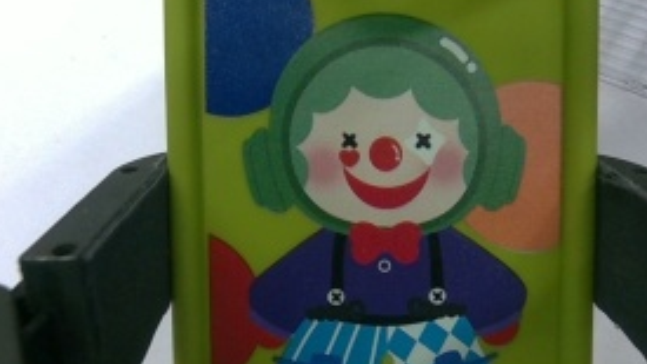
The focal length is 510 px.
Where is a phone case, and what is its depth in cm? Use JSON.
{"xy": [384, 104], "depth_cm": 8.1}
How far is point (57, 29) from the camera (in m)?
0.280
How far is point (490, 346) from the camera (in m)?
0.083
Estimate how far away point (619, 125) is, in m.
0.227
